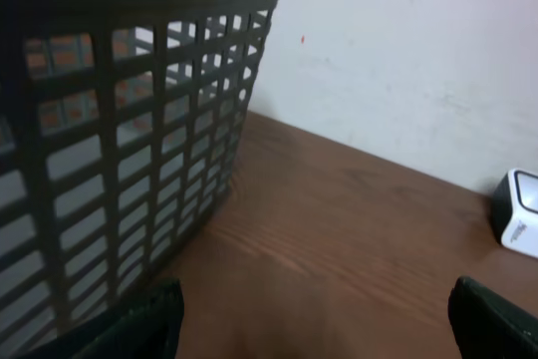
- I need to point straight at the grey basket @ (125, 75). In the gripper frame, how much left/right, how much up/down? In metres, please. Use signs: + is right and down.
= [-0.088, -0.050]
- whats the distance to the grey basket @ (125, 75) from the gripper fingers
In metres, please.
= 0.132
